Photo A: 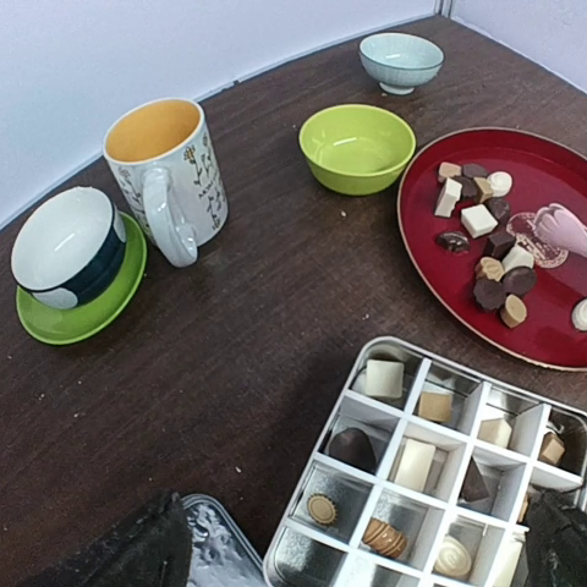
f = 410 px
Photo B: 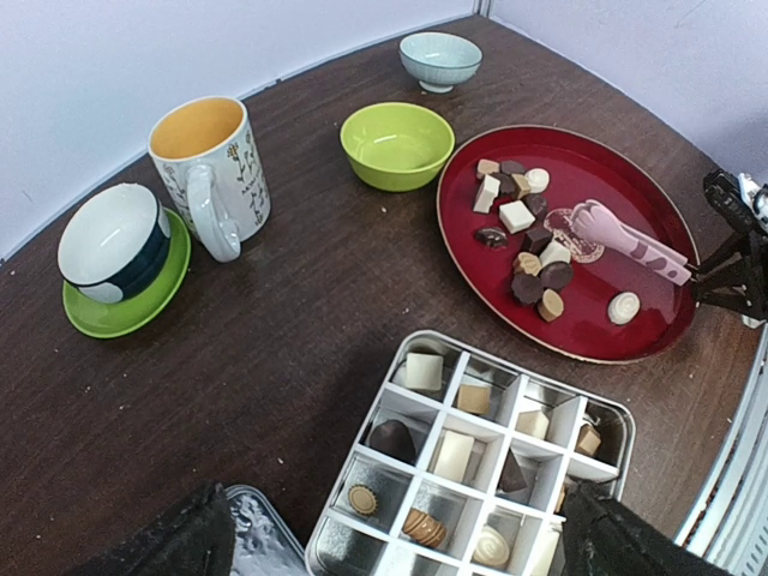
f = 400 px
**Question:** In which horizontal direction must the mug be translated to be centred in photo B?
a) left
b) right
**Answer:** b) right

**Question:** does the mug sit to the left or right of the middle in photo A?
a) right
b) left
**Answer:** b) left

